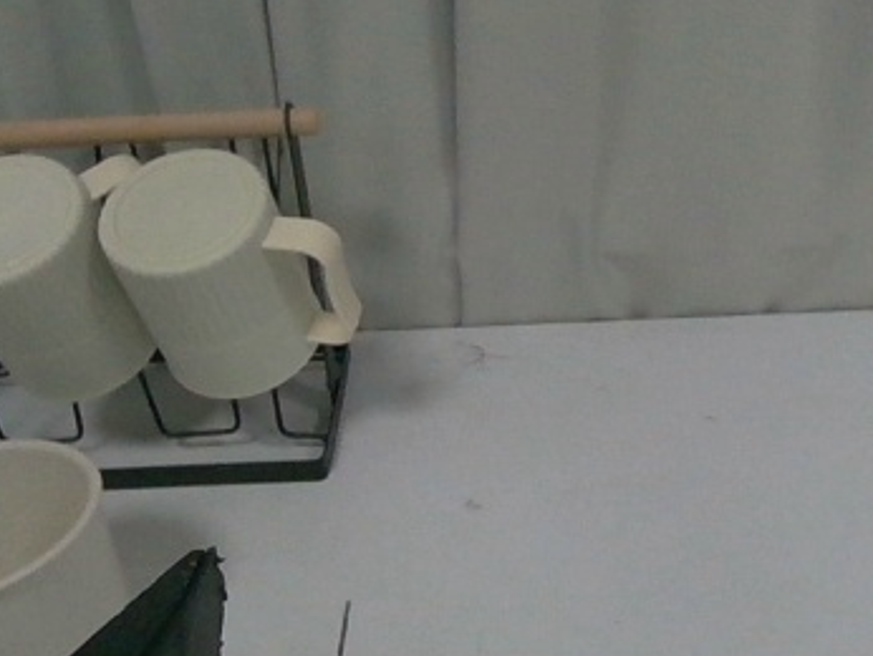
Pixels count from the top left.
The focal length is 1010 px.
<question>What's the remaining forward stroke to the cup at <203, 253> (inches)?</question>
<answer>12.2</answer>
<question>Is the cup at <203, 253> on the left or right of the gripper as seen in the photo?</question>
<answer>left</answer>
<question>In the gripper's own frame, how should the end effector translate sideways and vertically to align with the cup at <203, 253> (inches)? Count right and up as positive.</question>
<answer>[-5.5, -4.6]</answer>
